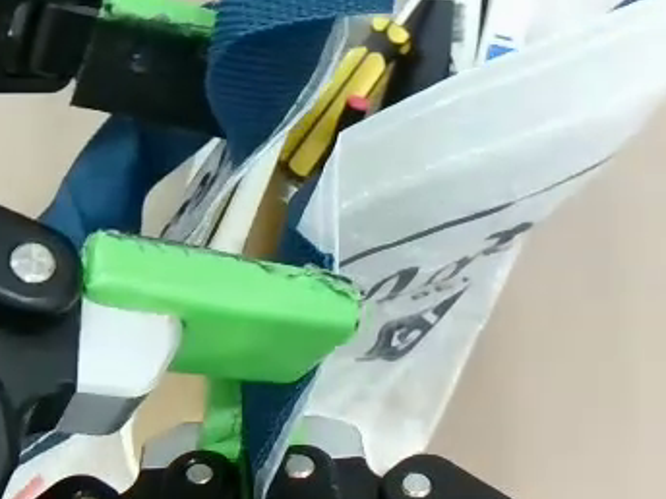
Operator: What depth would a depth sensor at the camera report for the spot at pixel x=90, y=410? (in cm) Answer in JSON.
Robot: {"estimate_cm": 8}
Operator: What depth would a depth sensor at the camera report for the spot at pixel x=583, y=341? (in cm) Answer in JSON.
Robot: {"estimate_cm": 36}
Operator: What depth would a depth sensor at the camera report for the spot at pixel x=477, y=469? (in cm) Answer in JSON.
Robot: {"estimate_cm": 38}
